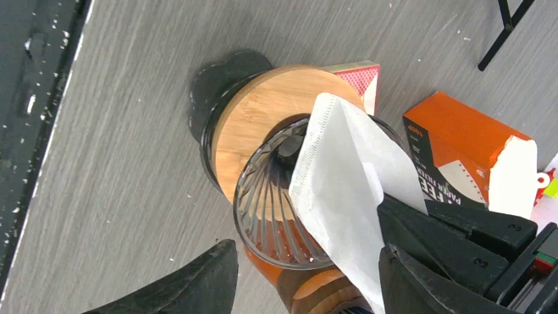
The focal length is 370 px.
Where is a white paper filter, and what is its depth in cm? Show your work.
Pixel: (341, 169)
Opposite edges: (315, 240), (412, 163)
Size in pixels = sqrt((412 - 315)^2 + (240 - 163)^2) = 124 px
Physical size: about 6.7 cm
Distance = focal length * physical size / size in pixels = 370 * 6.7 / 124 = 20.0 cm
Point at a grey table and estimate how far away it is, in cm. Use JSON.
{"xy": [113, 161], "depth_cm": 29.9}
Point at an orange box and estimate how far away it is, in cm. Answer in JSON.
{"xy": [455, 148], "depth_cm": 36.4}
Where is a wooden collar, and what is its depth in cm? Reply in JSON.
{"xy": [244, 118], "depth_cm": 23.1}
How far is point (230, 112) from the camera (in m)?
0.23
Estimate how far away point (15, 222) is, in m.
0.29
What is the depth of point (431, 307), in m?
0.08
